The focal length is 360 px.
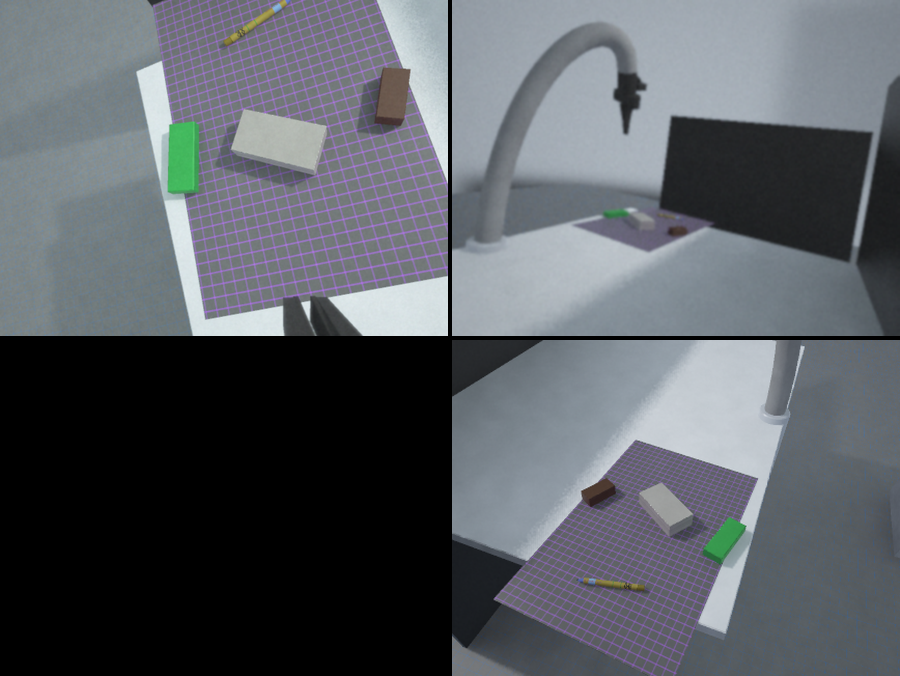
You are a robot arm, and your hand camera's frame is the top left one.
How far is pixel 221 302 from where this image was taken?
46.9 cm

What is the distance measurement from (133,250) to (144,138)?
490 mm

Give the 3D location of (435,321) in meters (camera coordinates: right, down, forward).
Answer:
(0.237, 0.172, 0.396)

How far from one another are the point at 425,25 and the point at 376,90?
0.361 feet

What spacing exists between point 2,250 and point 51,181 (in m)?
0.405

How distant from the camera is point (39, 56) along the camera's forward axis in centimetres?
191.8

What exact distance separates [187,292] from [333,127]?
29.9 cm

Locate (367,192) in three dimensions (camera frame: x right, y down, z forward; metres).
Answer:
(0.181, 0.030, 0.446)

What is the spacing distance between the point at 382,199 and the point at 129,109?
1.420 m

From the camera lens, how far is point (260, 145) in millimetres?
465

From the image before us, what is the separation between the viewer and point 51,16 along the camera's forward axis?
1959 millimetres

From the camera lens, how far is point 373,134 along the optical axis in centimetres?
45.9

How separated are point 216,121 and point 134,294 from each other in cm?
115.6

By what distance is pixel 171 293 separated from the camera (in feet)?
4.647

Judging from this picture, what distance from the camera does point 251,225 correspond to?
48.0 cm

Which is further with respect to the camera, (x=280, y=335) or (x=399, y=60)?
(x=399, y=60)

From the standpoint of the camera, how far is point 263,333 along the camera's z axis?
0.447 metres

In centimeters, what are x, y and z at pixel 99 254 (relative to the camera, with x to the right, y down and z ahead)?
(-53.8, 37.5, 154.8)

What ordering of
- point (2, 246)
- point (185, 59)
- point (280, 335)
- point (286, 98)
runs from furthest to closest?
point (2, 246) > point (185, 59) > point (286, 98) > point (280, 335)

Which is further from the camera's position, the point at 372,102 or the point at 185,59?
the point at 185,59

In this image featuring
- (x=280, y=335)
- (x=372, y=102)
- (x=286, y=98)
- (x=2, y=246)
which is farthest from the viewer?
(x=2, y=246)

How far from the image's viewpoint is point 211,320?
469 mm
